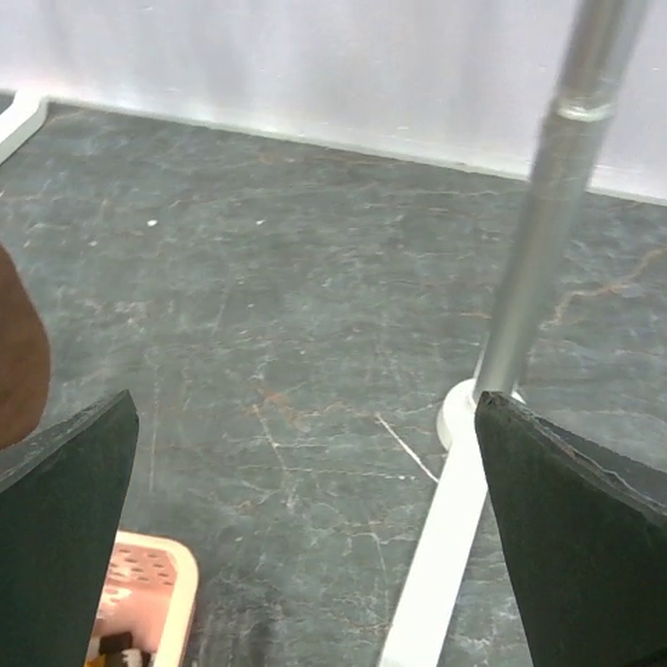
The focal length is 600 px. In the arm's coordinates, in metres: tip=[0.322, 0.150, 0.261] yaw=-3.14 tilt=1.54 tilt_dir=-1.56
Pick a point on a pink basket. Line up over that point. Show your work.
Pink basket: pixel (152, 577)
Spot straight below the gripper: (309, 626)
Gap right in the picture ~ -0.089 m
Gap up in the picture ~ 0.019 m
Picture right, in the arm's axes = (cos(yaw), sin(yaw)) = (cos(-3.14), sin(-3.14)) = (-1.000, -0.002)
Picture up, in the arm's axes = (-sin(yaw), cos(yaw)) = (0.002, -1.000)
Move = gap right * picture right + gap up * picture up = -0.089 * (-1.000, -0.002) + 0.019 * (0.002, -1.000) = (0.089, -0.019) m
New position = tip + move = (0.322, 0.150) + (0.089, -0.019) = (0.411, 0.131) m
Distance to move = sqrt(0.089**2 + (-0.019)**2) = 0.091 m
Lined up to begin with (within 0.02 m)? 0.091 >= 0.02, so no
